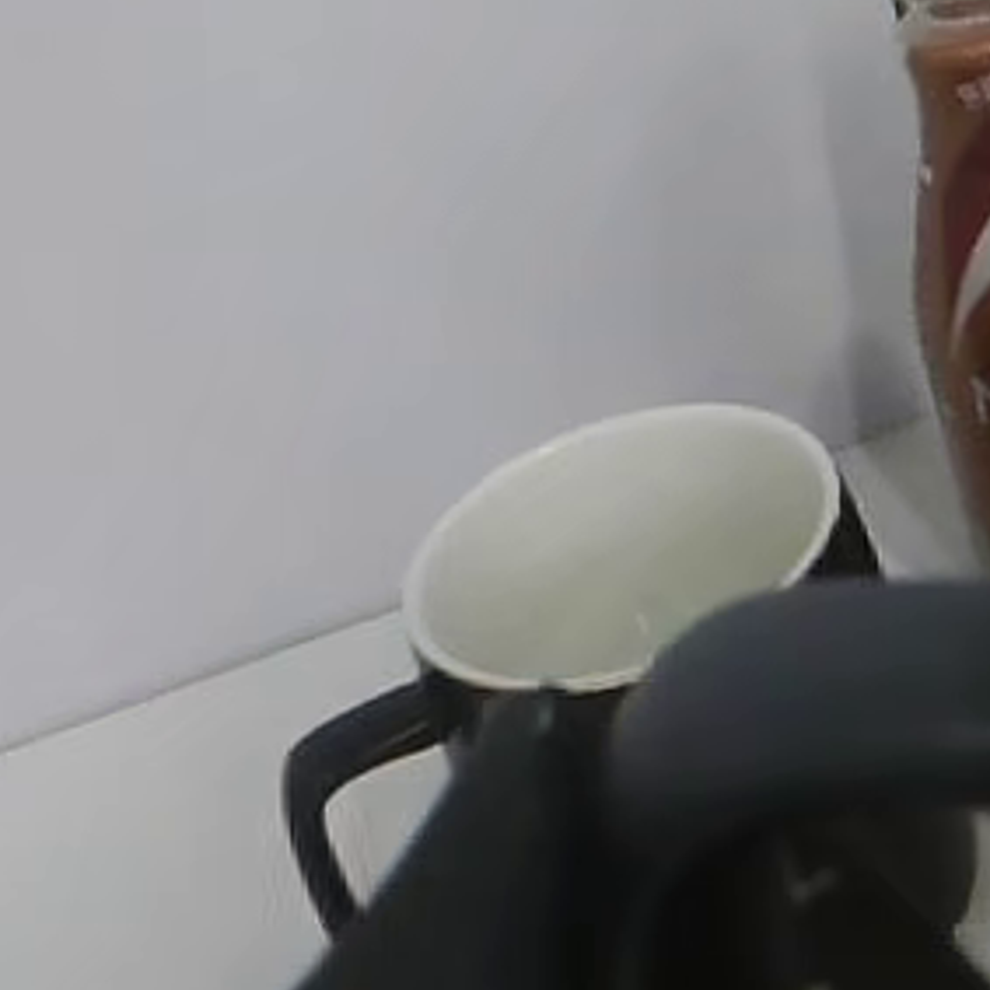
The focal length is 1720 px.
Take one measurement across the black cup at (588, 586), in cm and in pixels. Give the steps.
Real size ≈ 11.0 cm
Edge pixels: (284, 787), (813, 439)
Apparent size = √((813 - 284)² + (787 - 439)²) = 633 px
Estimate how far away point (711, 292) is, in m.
0.446
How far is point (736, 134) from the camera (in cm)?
43.1
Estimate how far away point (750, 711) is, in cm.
8.8
